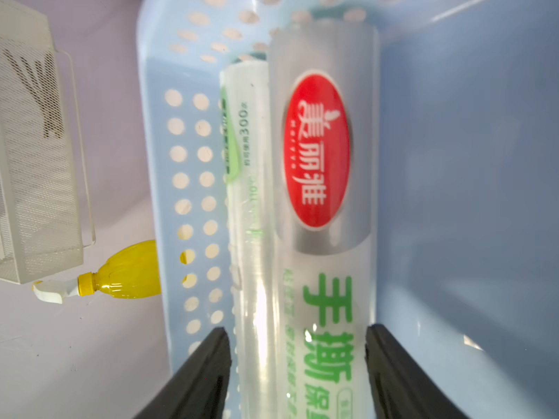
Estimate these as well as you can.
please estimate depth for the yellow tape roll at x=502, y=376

Not in view.

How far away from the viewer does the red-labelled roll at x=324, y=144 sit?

3.4 in.

